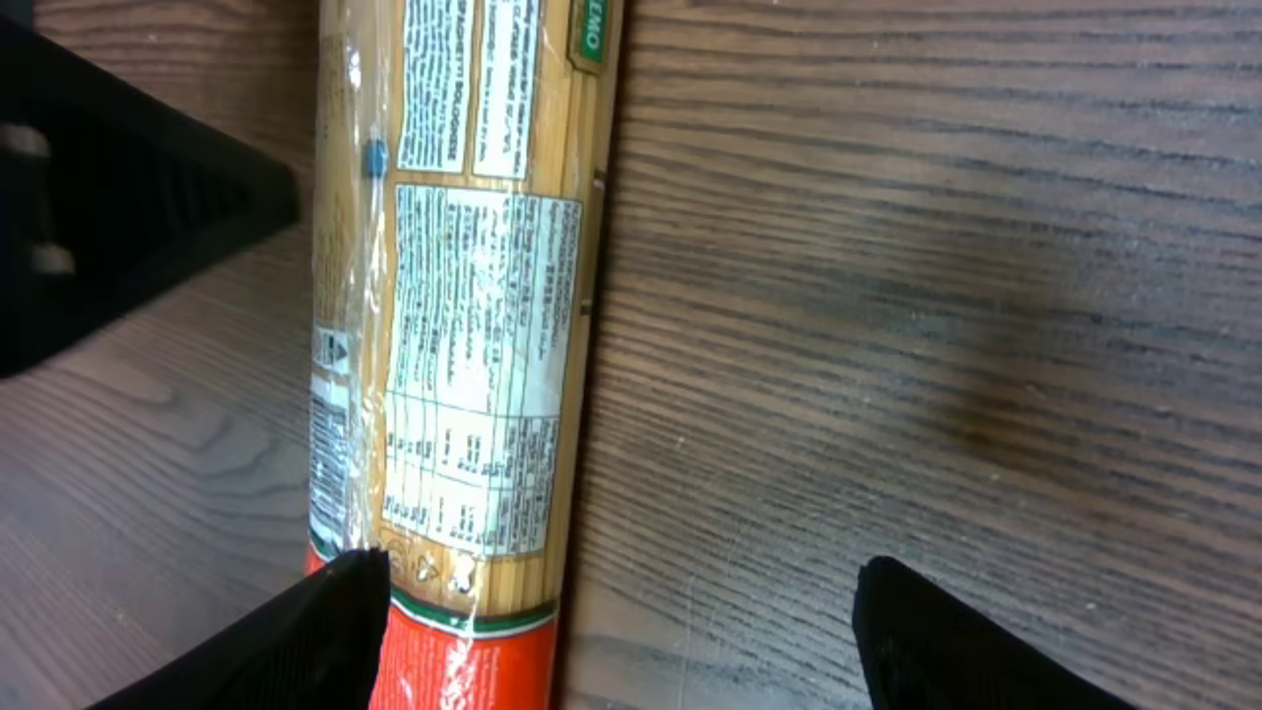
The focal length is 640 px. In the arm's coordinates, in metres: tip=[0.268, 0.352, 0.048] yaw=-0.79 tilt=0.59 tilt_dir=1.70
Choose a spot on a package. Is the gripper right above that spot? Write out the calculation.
Package: pixel (466, 81)
Going straight down, the gripper lands at: (743, 488)
Offset right in the image ≈ -0.051 m
Offset up in the image ≈ 0.087 m
Image right, in the arm's axes = (cos(yaw), sin(yaw)) = (cos(-0.79), sin(-0.79)) = (0.704, -0.710)
Image up, in the arm's axes = (-sin(yaw), cos(yaw)) = (0.710, 0.704)
Move = offset right × image right + offset up × image up = -0.051 × (0.704, -0.710) + 0.087 × (0.710, 0.704) = (0.026, 0.097) m
New position = tip + move = (0.268, 0.352) + (0.026, 0.097) = (0.294, 0.449) m
Length of the move = √(0.026² + 0.097²) = 0.100 m
Lined up (within 0.02 m)? 0.100 ≥ 0.02, so no
